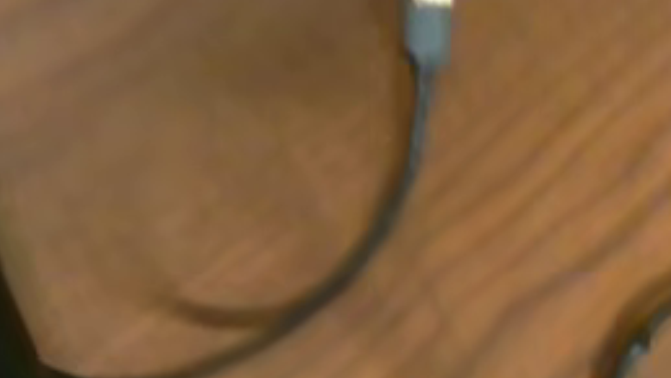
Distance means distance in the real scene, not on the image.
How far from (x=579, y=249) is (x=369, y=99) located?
0.310 feet

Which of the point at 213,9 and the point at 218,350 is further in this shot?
the point at 213,9

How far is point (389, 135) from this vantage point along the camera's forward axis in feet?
1.027

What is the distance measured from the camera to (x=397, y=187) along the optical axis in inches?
12.06

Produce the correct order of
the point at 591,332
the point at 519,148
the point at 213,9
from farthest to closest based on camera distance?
1. the point at 213,9
2. the point at 519,148
3. the point at 591,332

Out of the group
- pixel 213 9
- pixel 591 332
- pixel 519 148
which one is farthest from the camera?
pixel 213 9

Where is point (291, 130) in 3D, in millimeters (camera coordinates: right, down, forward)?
(-16, -21, 315)

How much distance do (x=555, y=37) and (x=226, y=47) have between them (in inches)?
4.94

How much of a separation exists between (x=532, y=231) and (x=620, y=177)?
0.128 feet

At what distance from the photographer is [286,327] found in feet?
0.963

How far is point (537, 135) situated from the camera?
311 mm

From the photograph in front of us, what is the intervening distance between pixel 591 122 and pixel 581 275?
58 millimetres

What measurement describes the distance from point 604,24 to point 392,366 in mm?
154

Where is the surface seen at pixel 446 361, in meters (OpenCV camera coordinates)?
(0.039, 0.060, 0.288)

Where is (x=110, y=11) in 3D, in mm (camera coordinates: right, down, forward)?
(-87, -68, 331)

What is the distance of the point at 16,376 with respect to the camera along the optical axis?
0.956ft

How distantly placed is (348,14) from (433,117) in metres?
0.053

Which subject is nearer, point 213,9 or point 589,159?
point 589,159

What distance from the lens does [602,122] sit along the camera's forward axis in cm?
31.1

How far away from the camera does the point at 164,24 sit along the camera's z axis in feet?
1.079

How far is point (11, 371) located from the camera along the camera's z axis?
11.50 inches

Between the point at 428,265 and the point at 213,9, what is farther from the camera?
the point at 213,9

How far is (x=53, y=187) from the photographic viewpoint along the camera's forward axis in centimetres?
31.2
